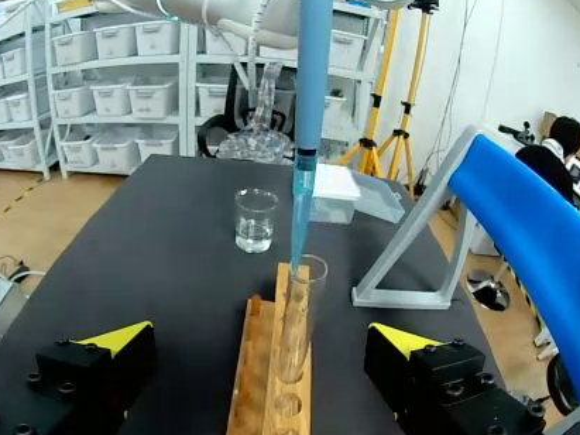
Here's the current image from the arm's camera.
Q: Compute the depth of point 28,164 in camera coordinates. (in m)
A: Roughly 1.84 m.
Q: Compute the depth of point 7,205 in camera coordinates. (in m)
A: Roughly 1.55 m.
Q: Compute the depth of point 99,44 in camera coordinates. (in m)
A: Roughly 1.44 m.
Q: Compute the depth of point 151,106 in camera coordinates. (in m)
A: Roughly 1.68 m.
